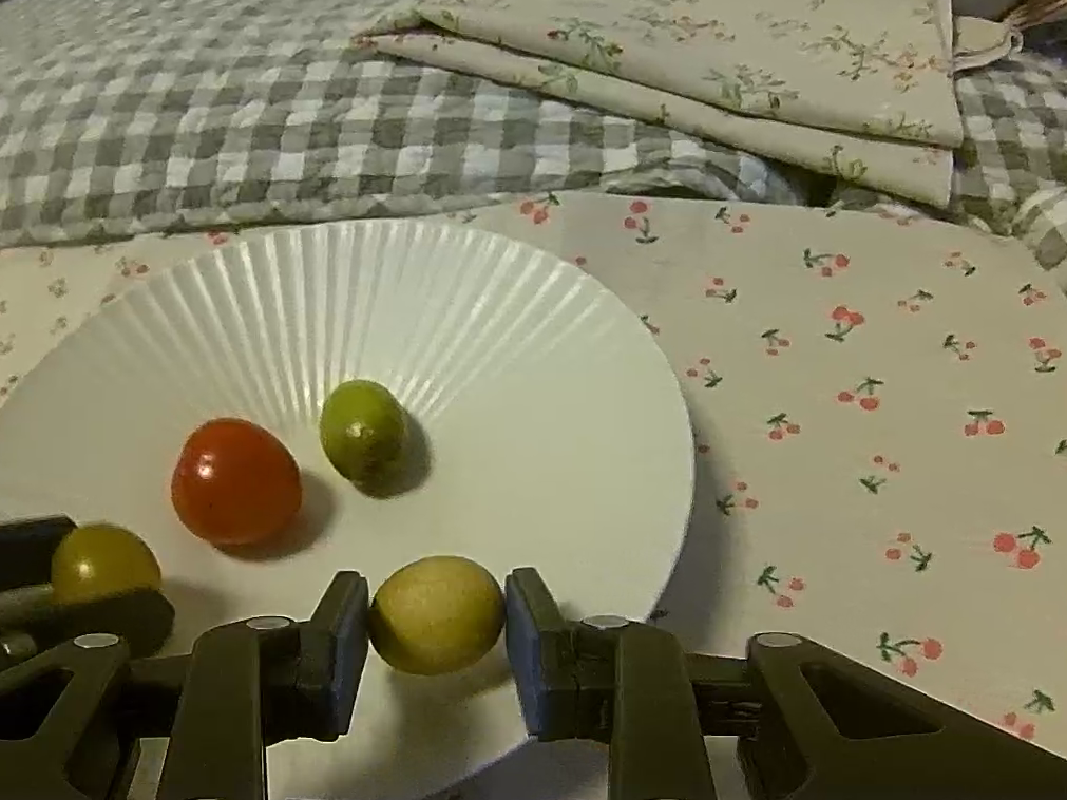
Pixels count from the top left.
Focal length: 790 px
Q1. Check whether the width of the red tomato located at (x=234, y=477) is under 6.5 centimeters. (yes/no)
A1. Yes.

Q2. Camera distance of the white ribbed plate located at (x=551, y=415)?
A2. About 22.8 centimeters from the camera.

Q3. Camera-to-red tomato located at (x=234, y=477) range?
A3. 21.6 centimeters.

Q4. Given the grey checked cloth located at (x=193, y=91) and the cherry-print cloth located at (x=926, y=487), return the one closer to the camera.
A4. The cherry-print cloth is in front.

